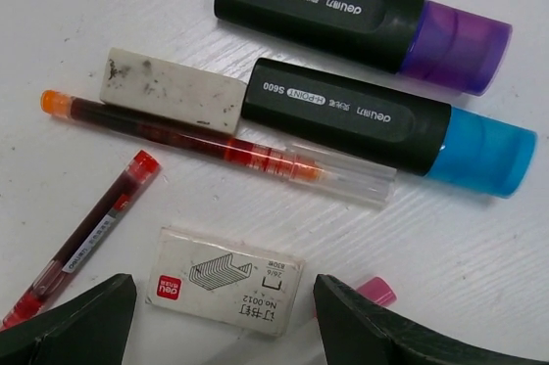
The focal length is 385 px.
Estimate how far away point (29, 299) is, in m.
0.158
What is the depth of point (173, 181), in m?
0.156
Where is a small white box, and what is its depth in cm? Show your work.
Location: (225, 281)
Edge pixels: (156, 264), (294, 299)
Span in the image = sqrt((294 - 156)^2 + (299 - 264)^2) = 142 px
Actual span ≈ 5.7 cm
Depth = focal length * actual span / span in the image = 385 * 5.7 / 142 = 15.5 cm
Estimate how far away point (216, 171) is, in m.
0.155
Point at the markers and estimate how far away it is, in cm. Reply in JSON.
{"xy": [352, 103], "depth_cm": 13.8}
